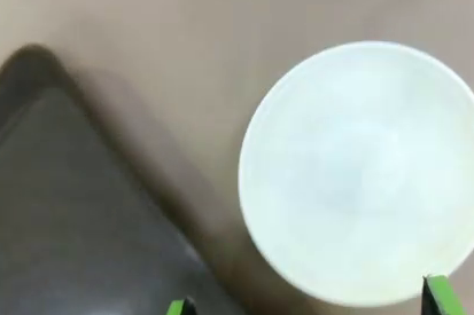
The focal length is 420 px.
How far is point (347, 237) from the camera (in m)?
0.179
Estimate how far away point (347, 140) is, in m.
0.212
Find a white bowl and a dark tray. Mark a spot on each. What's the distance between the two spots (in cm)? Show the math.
White bowl: pixel (368, 158), depth ≈ 21.1 cm
Dark tray: pixel (54, 265), depth ≈ 22.8 cm
Difference across the image ≈ 20.2 cm
Depth difference = 22.8 - 21.1 = 1.7 cm
Distance = sqrt(difference across the image^2 + depth difference^2) = sqrt(20.2^2 + 1.7^2) = 20.3 cm
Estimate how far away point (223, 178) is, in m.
0.221
